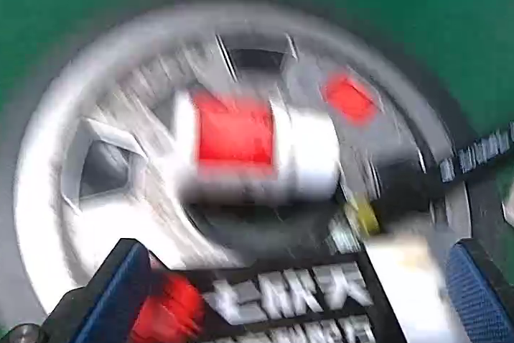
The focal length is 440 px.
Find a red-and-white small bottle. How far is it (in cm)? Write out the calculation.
Position in the image: (258, 151)
Opposite edges: (174, 142), (339, 157)
Apparent span = √((339 − 174)² + (157 − 142)²) = 166 px
Actual span ≈ 5.6 cm
Depth = focal length × actual span ÷ apparent span = 440 × 5.6 ÷ 166 = 14.8 cm
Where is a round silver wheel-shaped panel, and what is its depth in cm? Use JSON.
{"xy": [100, 157], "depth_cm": 15.5}
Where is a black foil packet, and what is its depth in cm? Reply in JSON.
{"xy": [271, 322], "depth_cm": 10.9}
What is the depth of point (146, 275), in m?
0.105
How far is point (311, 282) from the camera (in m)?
0.119
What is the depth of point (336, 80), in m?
0.204
